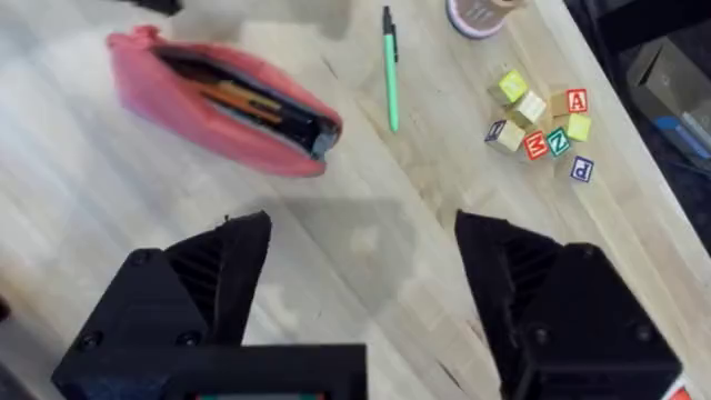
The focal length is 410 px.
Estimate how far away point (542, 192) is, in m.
0.540
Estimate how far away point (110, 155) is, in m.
0.420
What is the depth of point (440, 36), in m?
0.501
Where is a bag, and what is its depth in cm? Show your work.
Pixel: (211, 106)
Edges: (199, 145), (238, 50)
Apparent span = √((238 − 199)² + (145 − 50)²) = 103 px
Real span ≈ 10.0 cm
Depth = focal length × real span ÷ apparent span = 410 × 10.0 ÷ 103 = 39.8 cm
